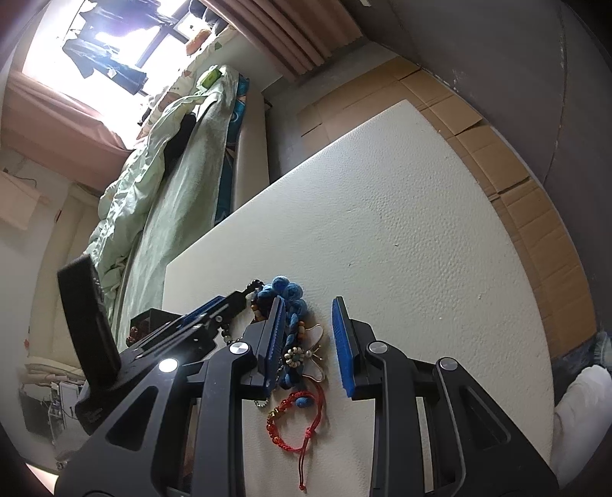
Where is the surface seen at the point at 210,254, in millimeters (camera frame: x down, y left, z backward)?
(11, 124, -287)

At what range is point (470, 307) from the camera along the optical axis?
0.335 feet

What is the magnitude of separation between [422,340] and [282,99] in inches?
63.42

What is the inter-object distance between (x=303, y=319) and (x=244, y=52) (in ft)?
5.393

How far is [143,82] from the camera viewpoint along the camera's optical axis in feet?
4.502

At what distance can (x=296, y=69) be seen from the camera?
1.178 metres

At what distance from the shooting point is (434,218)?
13.3cm

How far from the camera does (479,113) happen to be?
527 mm

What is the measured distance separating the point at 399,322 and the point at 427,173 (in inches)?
4.02

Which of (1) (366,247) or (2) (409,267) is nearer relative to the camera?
(2) (409,267)

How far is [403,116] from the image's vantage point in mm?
172

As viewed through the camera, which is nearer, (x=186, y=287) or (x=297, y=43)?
(x=186, y=287)

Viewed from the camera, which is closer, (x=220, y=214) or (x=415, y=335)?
(x=415, y=335)

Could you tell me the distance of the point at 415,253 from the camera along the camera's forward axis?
0.135 m

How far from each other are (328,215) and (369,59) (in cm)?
132.4

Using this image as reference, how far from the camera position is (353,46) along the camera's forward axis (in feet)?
3.683

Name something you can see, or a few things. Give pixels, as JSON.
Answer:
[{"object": "blue necklace", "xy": [291, 302]}, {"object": "red cord bracelet", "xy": [298, 424]}]

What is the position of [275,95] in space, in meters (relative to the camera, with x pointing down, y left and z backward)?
(-1.067, 0.222, -1.420)
